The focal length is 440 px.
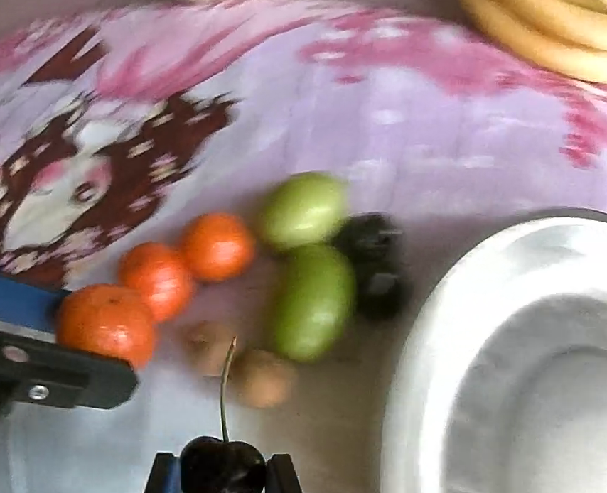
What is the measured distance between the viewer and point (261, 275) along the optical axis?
224mm

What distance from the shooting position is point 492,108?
11.13 inches

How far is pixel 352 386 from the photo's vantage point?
18.9cm

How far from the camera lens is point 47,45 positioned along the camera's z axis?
0.408 metres

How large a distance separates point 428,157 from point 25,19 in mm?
682

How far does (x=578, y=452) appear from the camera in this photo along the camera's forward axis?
0.164 metres

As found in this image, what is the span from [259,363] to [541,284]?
0.151 meters

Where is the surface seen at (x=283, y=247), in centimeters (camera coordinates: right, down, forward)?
(-0.9, 0.1, 21.2)

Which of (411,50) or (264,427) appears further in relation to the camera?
(411,50)

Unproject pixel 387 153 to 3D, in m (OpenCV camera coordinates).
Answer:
(0.052, -0.058, 0.261)

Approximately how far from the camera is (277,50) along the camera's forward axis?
330 millimetres

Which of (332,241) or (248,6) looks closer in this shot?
(332,241)

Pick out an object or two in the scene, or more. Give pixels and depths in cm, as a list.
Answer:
- steel basin (422,405): 17.1 cm

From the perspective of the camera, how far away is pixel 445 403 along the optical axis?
18.0 cm

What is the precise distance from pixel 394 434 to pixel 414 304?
74 mm

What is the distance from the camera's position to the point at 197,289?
22.2 centimetres

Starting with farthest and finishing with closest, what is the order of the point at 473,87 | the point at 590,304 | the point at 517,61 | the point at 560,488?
the point at 517,61
the point at 473,87
the point at 590,304
the point at 560,488

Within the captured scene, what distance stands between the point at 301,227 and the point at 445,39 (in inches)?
9.63
